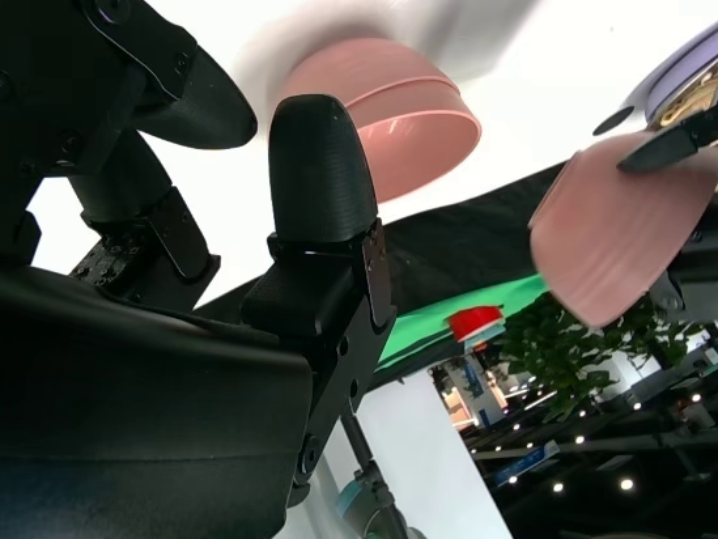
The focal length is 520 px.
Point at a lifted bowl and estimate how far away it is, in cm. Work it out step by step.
Pixel: (624, 232)
Edge pixels: (558, 174), (677, 253)
Size in pixels = √((677 − 558)² + (253 − 174)²) = 143 px
Real size ≈ 7.9 cm
Depth = focal length × real size / size in pixels = 520 × 7.9 / 143 = 28.7 cm
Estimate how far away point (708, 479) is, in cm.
424.2
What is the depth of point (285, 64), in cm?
29.9
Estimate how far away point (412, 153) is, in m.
0.349
